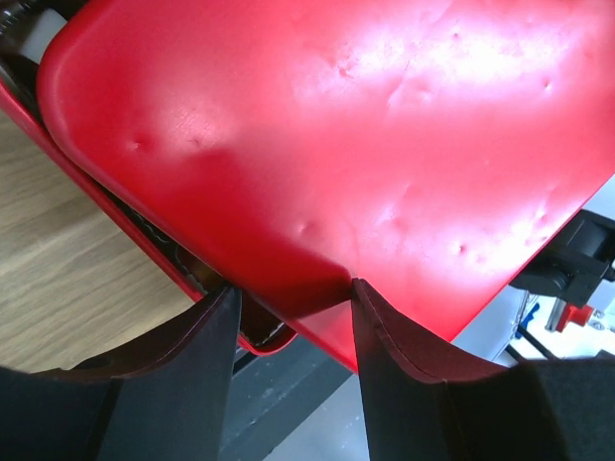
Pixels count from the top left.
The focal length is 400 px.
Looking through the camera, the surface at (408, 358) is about 8 centimeters away.
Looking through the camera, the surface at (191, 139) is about 11 centimeters away.
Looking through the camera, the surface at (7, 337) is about 17 centimeters away.
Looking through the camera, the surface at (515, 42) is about 14 centimeters away.
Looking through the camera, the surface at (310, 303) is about 14 centimeters away.
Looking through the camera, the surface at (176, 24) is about 10 centimeters away.
